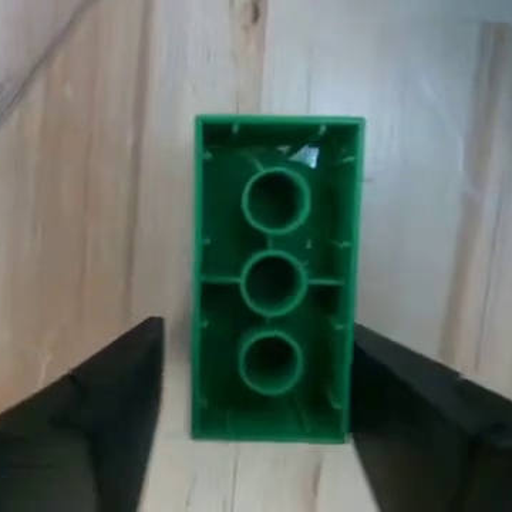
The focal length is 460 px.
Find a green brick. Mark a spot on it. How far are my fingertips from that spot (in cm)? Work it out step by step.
Where the fingertips would meet: at (251, 338), depth: about 10.9 cm
Green brick: at (278, 192), depth: about 9.2 cm
Forward = object depth - fingertip depth = 9.2 - 10.9 = -1.7 cm
Right of the fingertips: about 0.4 cm
Down from the fingertips: about -3.2 cm
Distance = sqrt(forward^2 + right^2 + down^2) = sqrt((-1.7)^2 + 0.4^2 + (-3.2)^2) = 3.6 cm
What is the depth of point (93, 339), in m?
0.12
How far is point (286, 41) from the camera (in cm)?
10.8
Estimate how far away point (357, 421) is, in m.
0.09
